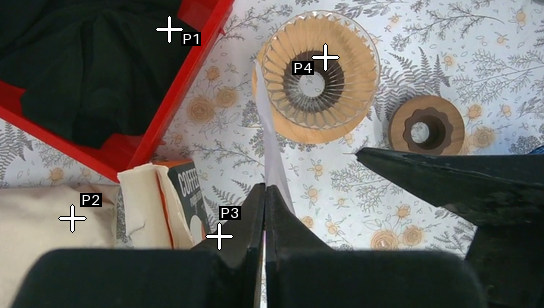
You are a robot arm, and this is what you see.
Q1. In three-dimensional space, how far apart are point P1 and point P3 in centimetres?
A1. ~37.3 cm

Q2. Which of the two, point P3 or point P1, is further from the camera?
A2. Point P1

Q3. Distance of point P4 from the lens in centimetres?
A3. ~30.5 cm

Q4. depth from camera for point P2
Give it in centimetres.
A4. ~39.8 cm

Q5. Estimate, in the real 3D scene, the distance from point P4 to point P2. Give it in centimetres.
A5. ~36.3 cm

